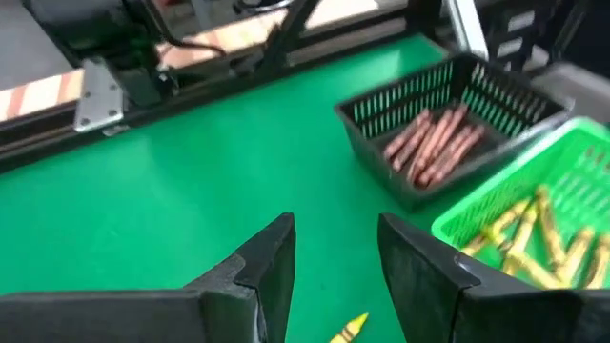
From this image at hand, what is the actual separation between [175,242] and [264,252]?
0.714ft

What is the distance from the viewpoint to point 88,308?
0.115 feet

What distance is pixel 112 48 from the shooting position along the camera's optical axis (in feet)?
1.014

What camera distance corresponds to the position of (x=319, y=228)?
0.262 m

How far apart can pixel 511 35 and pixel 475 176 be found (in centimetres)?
35.5

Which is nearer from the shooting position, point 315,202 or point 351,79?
point 315,202

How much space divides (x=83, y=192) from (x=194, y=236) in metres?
0.138

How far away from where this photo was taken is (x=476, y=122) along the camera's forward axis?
1.006 ft

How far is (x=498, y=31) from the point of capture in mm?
446

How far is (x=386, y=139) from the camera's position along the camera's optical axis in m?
0.301

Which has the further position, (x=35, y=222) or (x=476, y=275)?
(x=35, y=222)

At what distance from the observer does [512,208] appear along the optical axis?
241 millimetres

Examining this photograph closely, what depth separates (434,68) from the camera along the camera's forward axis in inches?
11.54

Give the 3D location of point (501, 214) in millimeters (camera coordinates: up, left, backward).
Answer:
(-32, -152, -240)

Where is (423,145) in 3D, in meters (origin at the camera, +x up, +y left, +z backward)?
(0.027, -0.108, -0.287)

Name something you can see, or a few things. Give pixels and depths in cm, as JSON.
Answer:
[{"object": "black tray", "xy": [448, 129], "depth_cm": 29.7}, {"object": "green tray", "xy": [534, 224], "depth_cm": 23.6}, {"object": "yellow crayon", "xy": [350, 328], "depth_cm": 21.0}]

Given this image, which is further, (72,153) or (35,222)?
(72,153)

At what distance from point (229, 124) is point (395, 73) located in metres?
0.211
